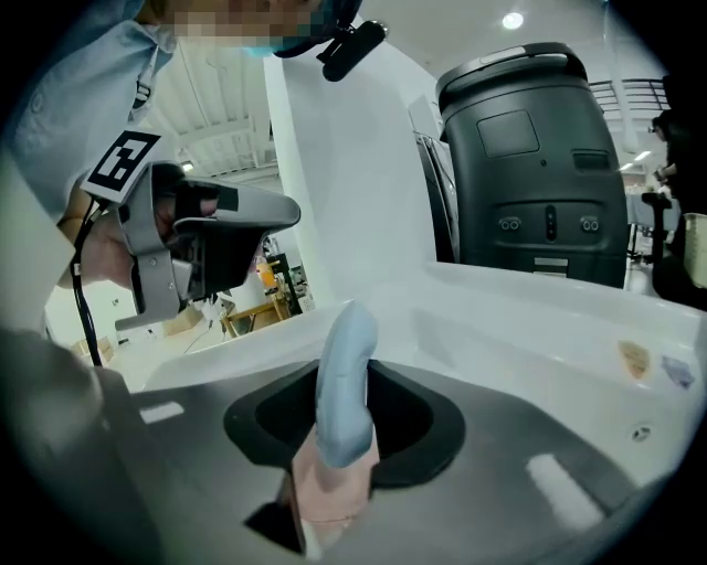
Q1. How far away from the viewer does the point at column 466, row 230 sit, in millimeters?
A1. It's roughly 472 mm from the lens.

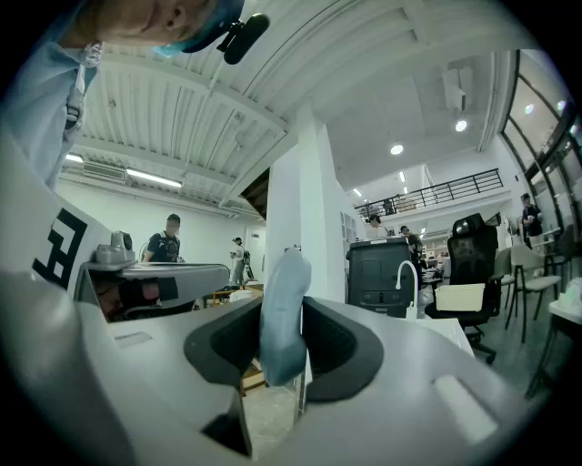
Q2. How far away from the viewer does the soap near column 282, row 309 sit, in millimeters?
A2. It's roughly 85 mm from the lens.

